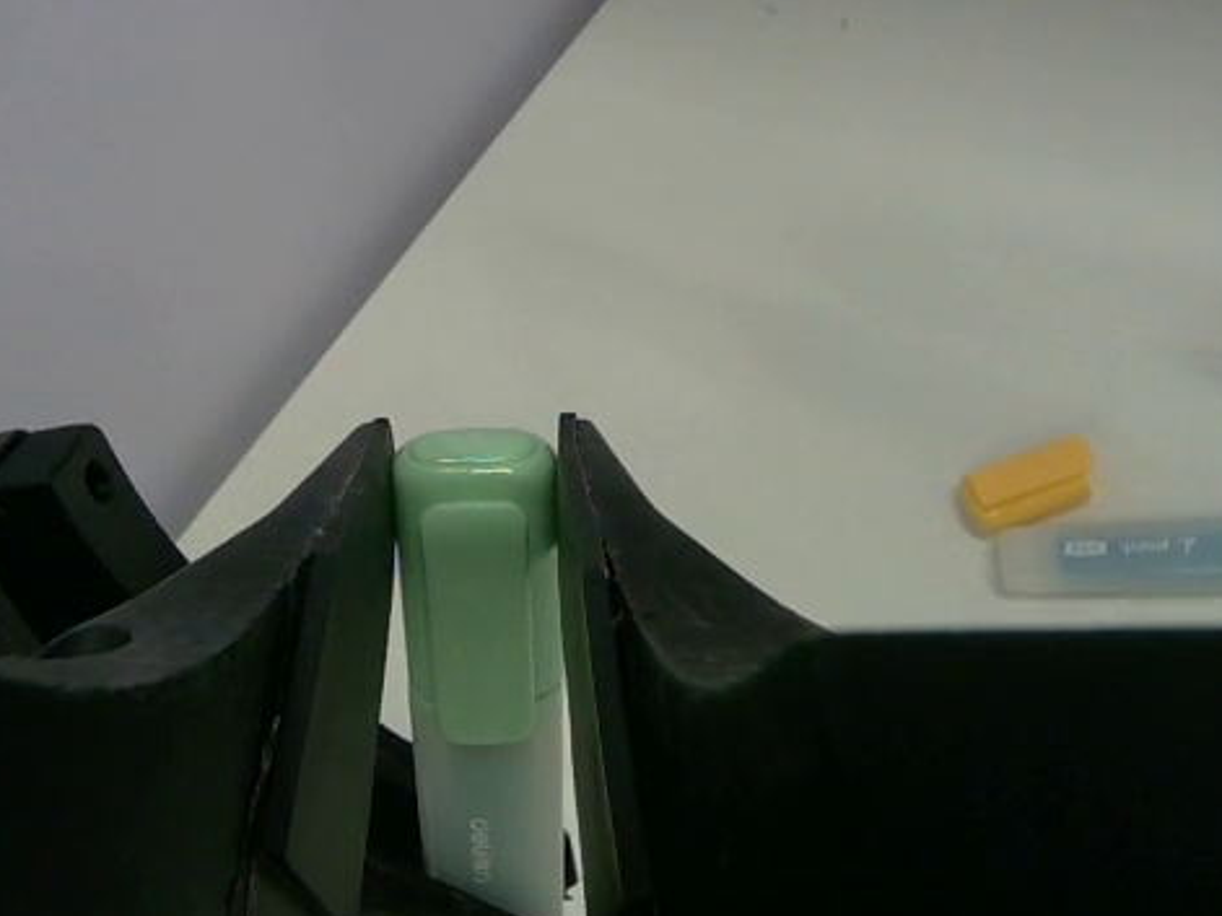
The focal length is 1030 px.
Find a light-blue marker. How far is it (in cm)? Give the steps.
Pixel: (1197, 556)
Opposite edges: (1166, 520), (1166, 595)
Size in the image = 595 - 520 = 75 px
Actual size ~ 2.4 cm
Depth = focal length * actual size / size in the image = 1030 * 2.4 / 75 = 33.0 cm
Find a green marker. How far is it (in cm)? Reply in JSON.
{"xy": [470, 489], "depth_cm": 13.8}
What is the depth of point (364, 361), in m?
0.60
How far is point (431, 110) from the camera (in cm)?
65.6
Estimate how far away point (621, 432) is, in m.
0.48
